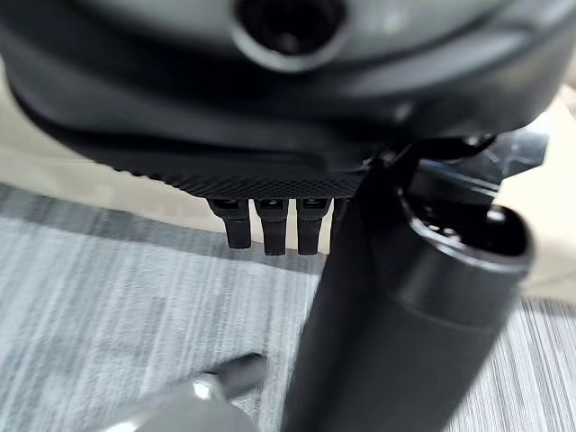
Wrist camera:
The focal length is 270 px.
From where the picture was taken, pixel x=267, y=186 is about 84 mm away.
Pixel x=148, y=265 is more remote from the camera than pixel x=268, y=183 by 493 mm.
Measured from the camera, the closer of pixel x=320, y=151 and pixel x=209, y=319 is pixel x=320, y=151.
